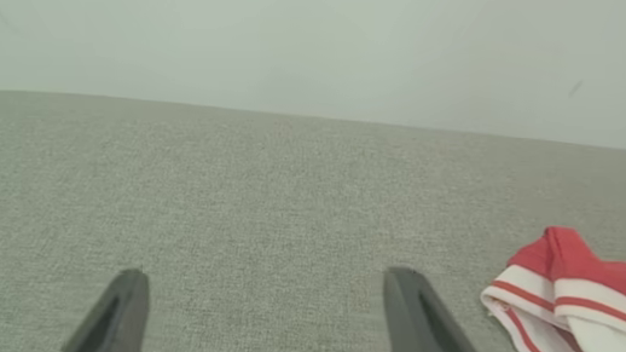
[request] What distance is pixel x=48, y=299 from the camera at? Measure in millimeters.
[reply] 236
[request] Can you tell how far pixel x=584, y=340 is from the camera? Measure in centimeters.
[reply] 22.6
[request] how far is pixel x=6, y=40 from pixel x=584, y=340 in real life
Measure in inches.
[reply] 23.6
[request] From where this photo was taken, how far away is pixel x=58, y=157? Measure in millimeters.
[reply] 353
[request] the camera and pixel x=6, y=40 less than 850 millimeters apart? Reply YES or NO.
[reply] YES
